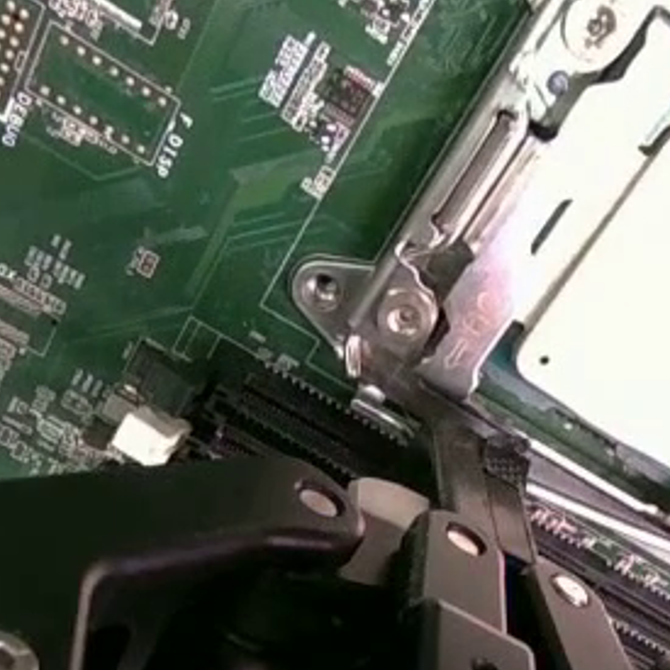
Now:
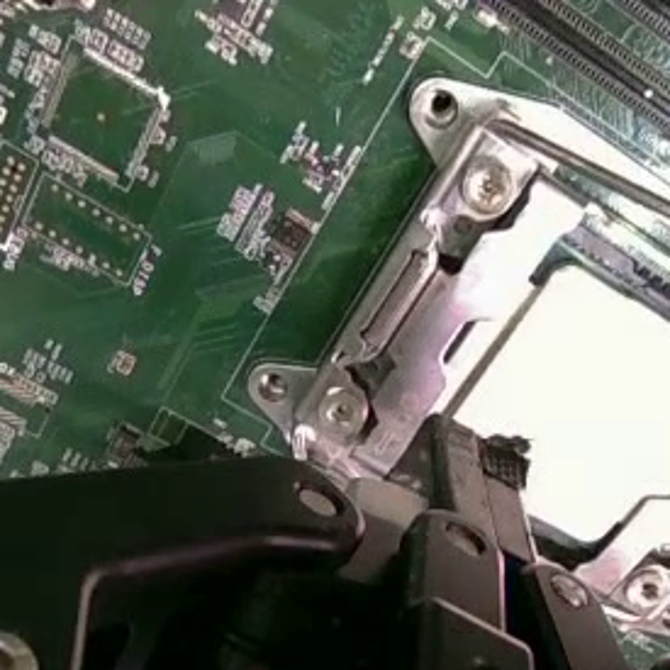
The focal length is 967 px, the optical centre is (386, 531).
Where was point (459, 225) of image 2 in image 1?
[554, 82]
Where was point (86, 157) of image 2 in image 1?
[102, 0]
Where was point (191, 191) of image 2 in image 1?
[229, 43]
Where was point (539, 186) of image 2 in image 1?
[657, 27]
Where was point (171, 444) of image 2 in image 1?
[200, 361]
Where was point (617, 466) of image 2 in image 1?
out of view
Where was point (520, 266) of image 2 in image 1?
[627, 132]
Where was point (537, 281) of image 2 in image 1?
[648, 150]
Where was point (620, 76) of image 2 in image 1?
out of view
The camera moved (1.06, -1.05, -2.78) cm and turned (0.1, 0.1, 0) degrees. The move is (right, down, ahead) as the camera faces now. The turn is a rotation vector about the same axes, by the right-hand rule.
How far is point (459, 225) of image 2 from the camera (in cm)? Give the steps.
Match in image 1: (554, 82)
Lens distortion: small
With the camera's turn undone = (554, 82) rotated by (-0.1, -0.1, 0) degrees = (552, 84)
Disparity in y = 84 − 225 = -141 px
Pixels from centre = 84 − 531 = -447 px
Depth = (focal length × move down − pixels from centre × move ahead) / disparity = (967 × (-1.05) − (-447) × (-2.78)) / (-141) = (-1015.35 − 1242.66) / (-141) = -2258.01 / (-141) = 16.0 cm
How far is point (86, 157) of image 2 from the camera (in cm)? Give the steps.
Match in image 1: (102, 0)
Lens distortion: too large to triangulate
Estimated depth ≈ 15.8 cm
